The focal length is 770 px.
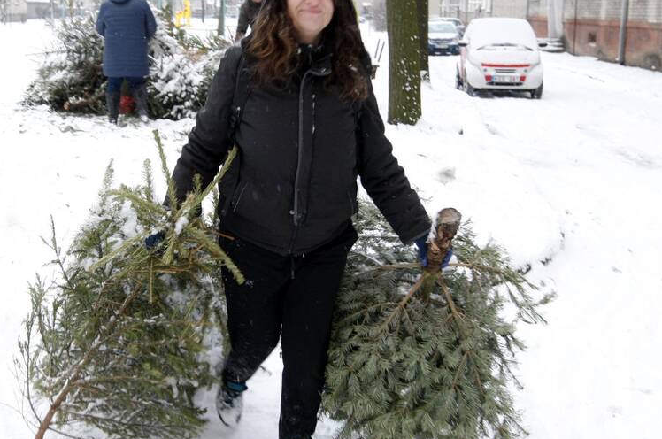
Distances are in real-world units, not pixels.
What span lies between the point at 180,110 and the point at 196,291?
655 cm

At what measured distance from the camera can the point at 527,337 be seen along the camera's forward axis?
4.63 meters

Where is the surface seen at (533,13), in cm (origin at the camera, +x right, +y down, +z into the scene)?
(1083, -1106, 4183)

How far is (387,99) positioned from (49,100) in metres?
4.62

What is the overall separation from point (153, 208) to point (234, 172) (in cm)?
35

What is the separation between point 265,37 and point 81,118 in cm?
664

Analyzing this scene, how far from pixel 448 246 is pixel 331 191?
18.8 inches

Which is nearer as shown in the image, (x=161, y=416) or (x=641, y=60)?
(x=161, y=416)

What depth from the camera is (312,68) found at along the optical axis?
2.62 metres

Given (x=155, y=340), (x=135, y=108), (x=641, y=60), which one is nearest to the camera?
(x=155, y=340)

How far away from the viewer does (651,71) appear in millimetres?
22521

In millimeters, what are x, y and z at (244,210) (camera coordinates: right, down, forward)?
(-305, -33, 2705)

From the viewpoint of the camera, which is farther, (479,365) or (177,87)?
(177,87)

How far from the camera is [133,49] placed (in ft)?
27.1

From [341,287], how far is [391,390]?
0.44 m

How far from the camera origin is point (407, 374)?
280 cm

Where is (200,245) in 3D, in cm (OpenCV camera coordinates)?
(-44, 9, 255)

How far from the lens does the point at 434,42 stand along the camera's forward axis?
30.3 metres

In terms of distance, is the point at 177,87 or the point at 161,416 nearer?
the point at 161,416

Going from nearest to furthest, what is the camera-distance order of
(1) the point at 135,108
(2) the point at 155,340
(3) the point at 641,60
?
(2) the point at 155,340 < (1) the point at 135,108 < (3) the point at 641,60

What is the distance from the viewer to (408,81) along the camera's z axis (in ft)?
29.4

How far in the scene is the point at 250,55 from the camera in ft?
8.61

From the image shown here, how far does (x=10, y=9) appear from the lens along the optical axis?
63034 mm
